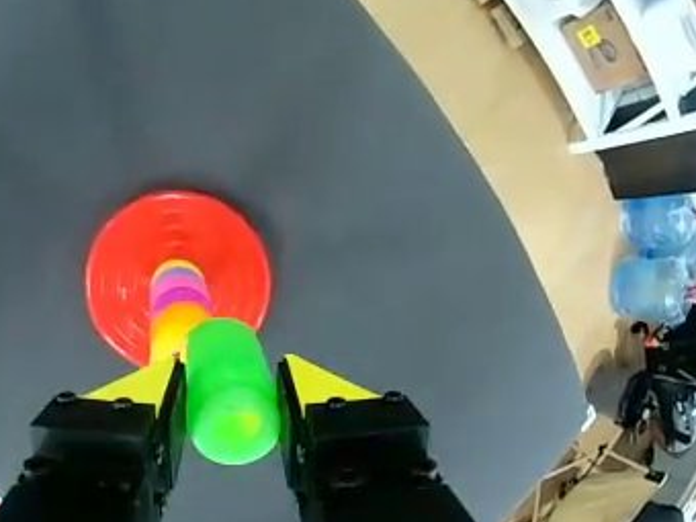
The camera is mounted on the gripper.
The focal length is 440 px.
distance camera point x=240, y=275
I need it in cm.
38.0 cm

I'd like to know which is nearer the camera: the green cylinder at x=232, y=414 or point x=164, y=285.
The green cylinder at x=232, y=414

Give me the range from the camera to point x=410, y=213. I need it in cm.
46.7 cm

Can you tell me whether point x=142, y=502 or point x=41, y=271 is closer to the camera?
Point x=142, y=502

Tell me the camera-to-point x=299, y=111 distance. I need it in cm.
41.3 cm

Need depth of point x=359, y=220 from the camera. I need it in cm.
44.4 cm

